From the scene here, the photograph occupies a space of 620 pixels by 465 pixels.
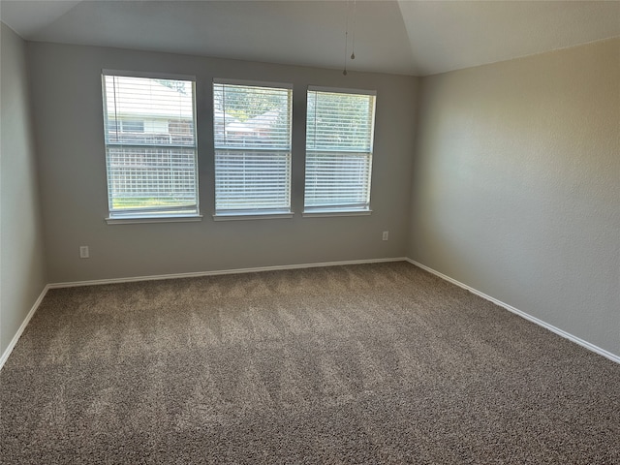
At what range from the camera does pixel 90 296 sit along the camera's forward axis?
372 centimetres

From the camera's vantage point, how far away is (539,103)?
3295 millimetres

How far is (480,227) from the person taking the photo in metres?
3.98

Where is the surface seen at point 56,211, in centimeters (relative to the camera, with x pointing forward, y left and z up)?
(379, 243, 20)

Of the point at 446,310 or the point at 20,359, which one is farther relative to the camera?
the point at 446,310

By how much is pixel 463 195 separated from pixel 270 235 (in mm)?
2156

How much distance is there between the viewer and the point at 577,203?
3018mm

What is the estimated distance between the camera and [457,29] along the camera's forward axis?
11.5ft

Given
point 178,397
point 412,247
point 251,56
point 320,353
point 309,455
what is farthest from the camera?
point 412,247

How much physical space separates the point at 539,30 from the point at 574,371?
8.21ft

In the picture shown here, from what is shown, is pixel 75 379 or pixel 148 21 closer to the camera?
pixel 75 379

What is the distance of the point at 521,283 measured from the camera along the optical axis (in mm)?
3543

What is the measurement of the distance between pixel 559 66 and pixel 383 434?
3.01 m

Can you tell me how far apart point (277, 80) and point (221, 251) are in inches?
76.7

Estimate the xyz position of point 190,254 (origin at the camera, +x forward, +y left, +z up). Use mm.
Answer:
(4305, 1301, -237)

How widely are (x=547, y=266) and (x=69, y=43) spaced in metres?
4.59

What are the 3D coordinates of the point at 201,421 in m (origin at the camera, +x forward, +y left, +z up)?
(2.09, 0.57, -1.00)

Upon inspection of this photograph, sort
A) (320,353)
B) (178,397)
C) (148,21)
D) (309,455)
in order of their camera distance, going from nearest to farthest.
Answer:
(309,455), (178,397), (320,353), (148,21)

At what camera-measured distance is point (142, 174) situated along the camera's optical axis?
3.98 m

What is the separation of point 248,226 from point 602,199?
3.23 metres

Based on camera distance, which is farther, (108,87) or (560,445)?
(108,87)

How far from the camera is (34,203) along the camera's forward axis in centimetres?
351

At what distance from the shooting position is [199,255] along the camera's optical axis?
4340mm
